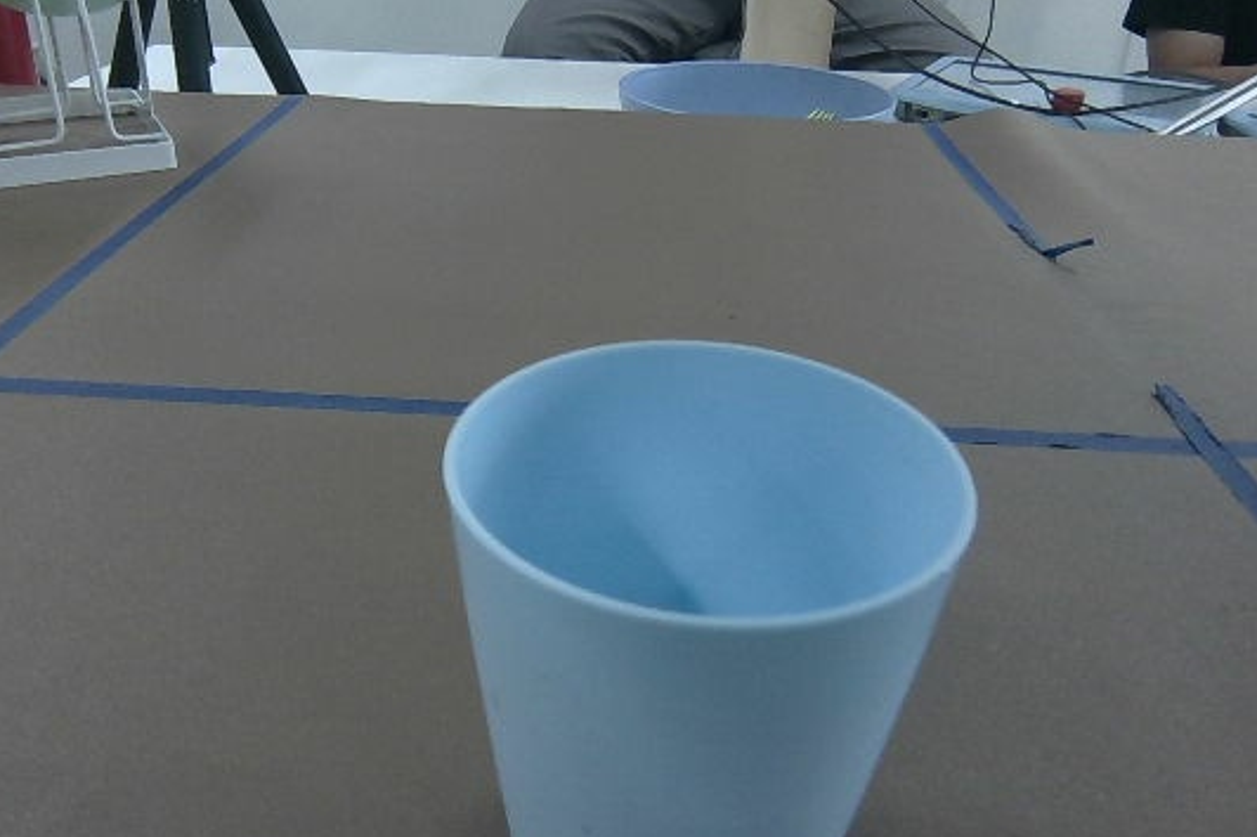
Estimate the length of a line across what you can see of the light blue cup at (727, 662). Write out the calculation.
Actual size ≈ 7.2 cm
Edge pixels: (459, 554), (890, 728)
Size in pixels = √((890 - 459)² + (728 - 554)²) = 465 px
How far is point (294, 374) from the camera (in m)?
0.371
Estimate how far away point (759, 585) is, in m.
0.208
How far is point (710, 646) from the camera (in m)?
0.142
